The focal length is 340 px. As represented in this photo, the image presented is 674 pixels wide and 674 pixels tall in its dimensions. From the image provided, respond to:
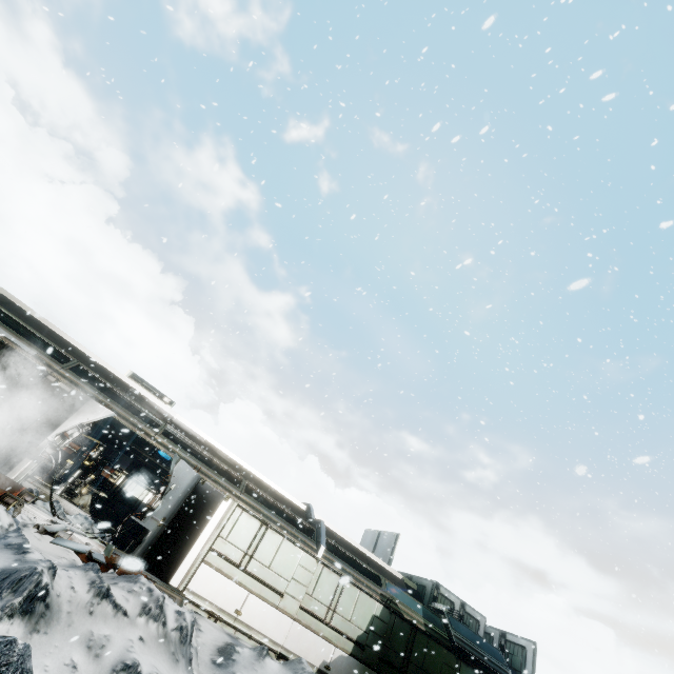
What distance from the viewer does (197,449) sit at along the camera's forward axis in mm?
12906

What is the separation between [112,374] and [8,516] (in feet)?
21.8

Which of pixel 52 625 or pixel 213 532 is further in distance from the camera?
pixel 213 532

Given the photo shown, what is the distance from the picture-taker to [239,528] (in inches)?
438

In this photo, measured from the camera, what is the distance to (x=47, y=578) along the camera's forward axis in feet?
18.1

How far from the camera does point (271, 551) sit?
11.4 metres

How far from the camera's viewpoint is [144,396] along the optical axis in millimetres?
13711

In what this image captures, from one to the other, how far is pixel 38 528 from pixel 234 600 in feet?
19.2

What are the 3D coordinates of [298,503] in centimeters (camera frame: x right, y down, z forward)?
(-176, 765, 1544)

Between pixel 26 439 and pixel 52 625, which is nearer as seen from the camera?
pixel 52 625

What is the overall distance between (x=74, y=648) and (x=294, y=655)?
7.92m

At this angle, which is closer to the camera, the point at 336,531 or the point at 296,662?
the point at 296,662

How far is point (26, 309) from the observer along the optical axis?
13.0m

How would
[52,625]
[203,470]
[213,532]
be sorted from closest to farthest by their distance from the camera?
[52,625], [213,532], [203,470]

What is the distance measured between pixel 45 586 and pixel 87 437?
1319cm

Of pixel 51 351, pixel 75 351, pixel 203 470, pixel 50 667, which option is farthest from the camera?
pixel 51 351

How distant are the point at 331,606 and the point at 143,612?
23.9ft

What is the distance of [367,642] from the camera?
464 inches

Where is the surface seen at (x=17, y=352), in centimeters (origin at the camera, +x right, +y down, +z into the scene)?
(-942, 45, 993)

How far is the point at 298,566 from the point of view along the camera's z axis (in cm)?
1160

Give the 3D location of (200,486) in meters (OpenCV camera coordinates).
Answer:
(-4.51, 4.93, 11.15)

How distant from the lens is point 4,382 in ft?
31.3

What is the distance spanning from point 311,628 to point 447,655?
20.2 feet
